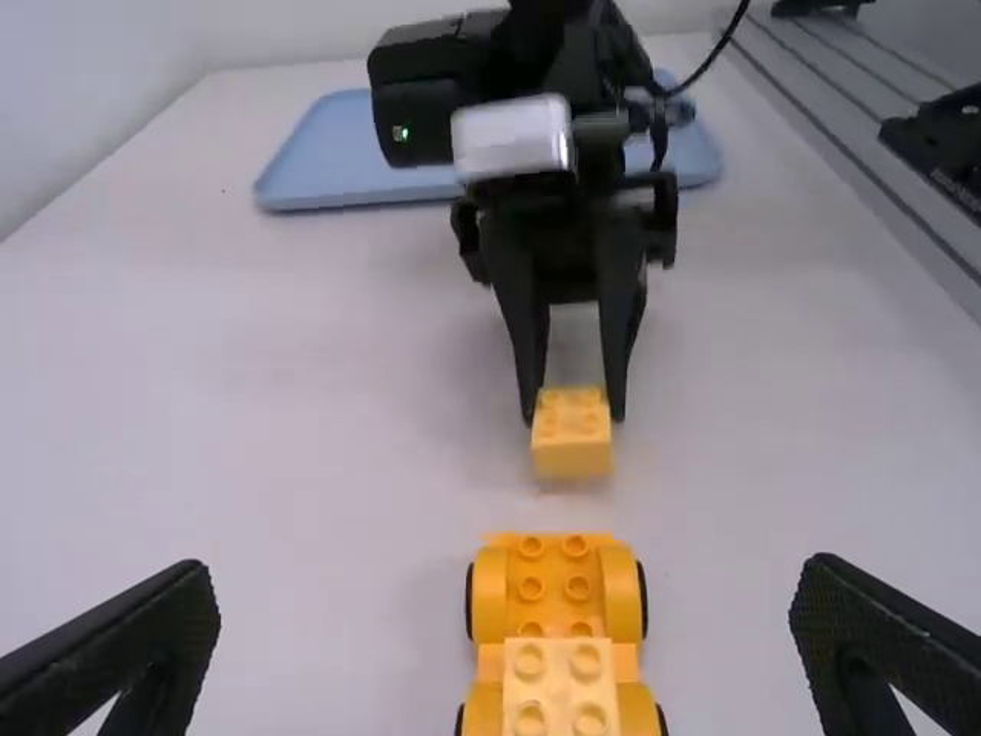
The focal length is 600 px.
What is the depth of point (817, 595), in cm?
8.8
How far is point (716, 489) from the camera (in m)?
0.26
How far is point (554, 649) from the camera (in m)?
0.17
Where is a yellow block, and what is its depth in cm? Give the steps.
Location: (570, 428)
Endpoints: (568, 388), (573, 478)
Size in the image = sqrt((573 - 568)**2 + (478 - 388)**2) = 90 px
Physical size ~ 3.8 cm
Distance from the camera = focal length * physical size / size in the image = 600 * 3.8 / 90 = 25.3 cm
